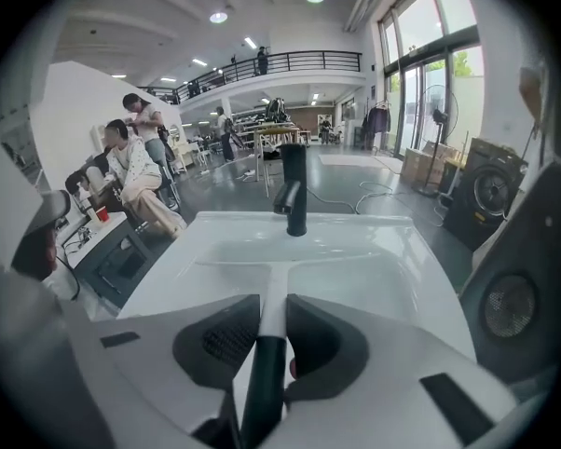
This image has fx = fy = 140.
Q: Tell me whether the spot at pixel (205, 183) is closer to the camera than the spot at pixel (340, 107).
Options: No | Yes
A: Yes
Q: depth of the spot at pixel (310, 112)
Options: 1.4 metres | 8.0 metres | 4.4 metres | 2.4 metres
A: 4.4 metres
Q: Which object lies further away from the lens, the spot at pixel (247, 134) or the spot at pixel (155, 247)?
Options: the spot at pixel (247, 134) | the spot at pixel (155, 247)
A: the spot at pixel (247, 134)
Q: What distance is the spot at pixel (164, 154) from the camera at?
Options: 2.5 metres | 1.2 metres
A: 1.2 metres
